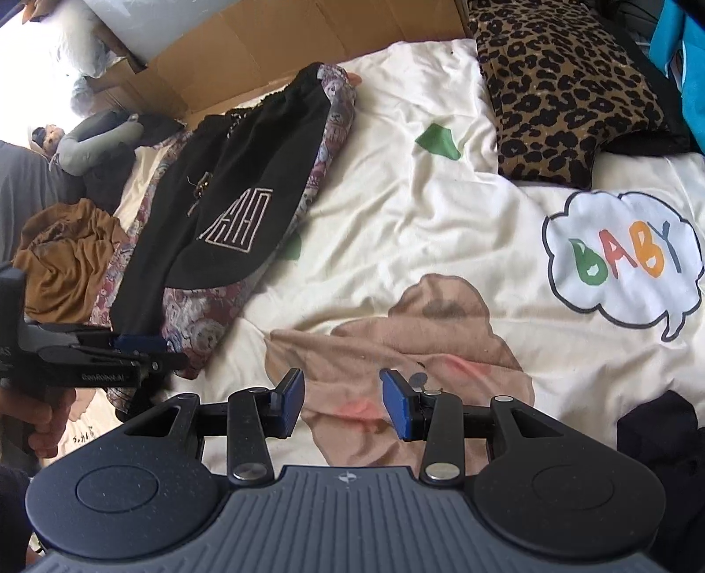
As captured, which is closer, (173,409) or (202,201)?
(173,409)

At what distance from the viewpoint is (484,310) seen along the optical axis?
23.6 centimetres

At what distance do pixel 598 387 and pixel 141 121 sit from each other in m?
1.09

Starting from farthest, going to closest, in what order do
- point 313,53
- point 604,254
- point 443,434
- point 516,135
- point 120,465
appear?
point 313,53 → point 516,135 → point 604,254 → point 443,434 → point 120,465

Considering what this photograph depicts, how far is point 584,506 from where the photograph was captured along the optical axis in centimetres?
3.9

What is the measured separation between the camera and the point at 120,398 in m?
0.33

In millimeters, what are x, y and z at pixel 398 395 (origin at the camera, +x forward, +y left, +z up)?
(105, -16, -32)

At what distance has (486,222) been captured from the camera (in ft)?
0.84

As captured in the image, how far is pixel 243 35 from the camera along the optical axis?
50.0 cm

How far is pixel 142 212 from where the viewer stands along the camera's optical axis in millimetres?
527

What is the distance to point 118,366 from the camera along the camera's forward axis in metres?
0.21

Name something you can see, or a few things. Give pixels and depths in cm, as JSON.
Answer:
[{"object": "leopard cushion", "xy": [564, 88], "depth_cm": 22.2}]

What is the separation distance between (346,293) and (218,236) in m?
0.17

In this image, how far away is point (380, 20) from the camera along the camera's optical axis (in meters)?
0.41

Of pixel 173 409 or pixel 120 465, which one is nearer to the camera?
pixel 120 465

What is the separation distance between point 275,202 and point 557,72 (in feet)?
1.11

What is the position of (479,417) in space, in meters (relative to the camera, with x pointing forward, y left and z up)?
(0.083, -0.036, -0.033)

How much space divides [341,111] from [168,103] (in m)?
0.71
